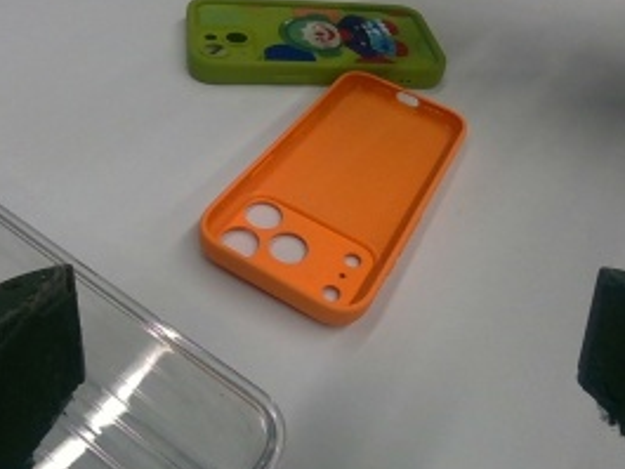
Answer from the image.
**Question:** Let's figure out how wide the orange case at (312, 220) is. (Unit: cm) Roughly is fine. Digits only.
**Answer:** 8

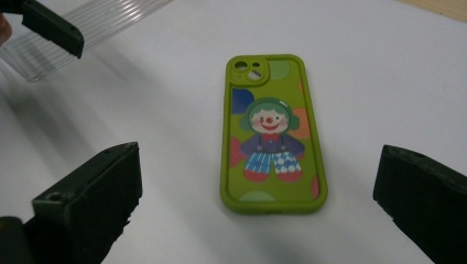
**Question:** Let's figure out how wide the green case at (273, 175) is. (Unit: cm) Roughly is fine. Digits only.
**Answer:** 7

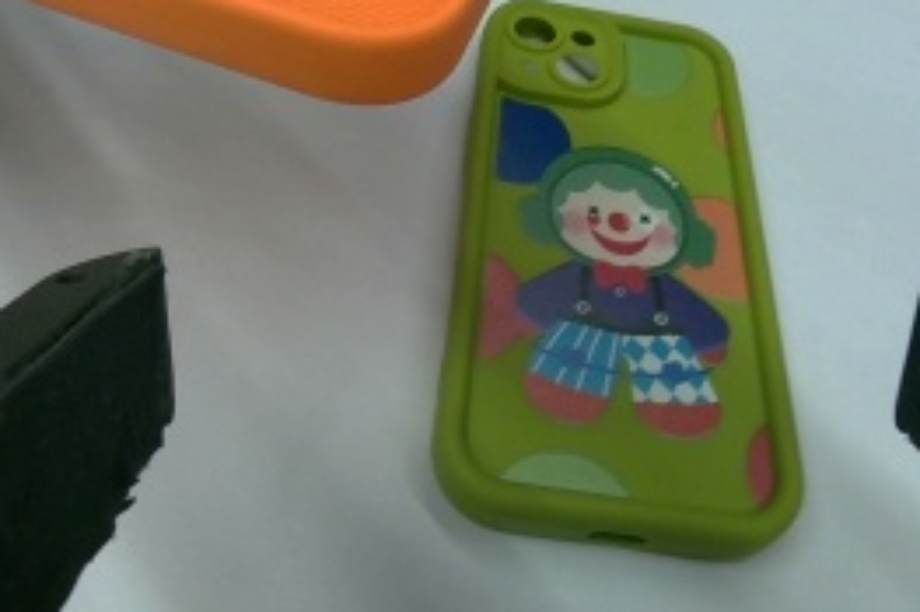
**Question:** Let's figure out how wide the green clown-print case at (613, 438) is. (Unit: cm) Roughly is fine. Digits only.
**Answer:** 7

